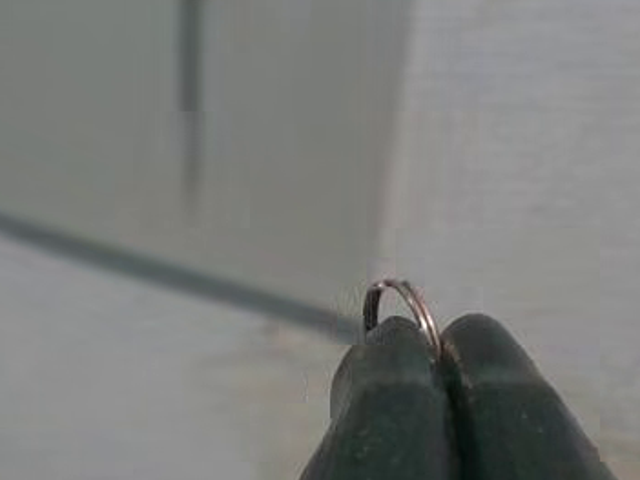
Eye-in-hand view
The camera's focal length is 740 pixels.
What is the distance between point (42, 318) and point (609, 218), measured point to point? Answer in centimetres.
~22.4 cm.
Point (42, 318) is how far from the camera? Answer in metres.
~0.308 m.
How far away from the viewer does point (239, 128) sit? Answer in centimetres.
~23.9 cm.
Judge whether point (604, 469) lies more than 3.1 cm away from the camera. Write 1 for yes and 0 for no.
1
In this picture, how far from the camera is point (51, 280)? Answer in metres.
~0.299 m.
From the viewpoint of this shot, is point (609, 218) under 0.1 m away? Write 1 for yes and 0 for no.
0
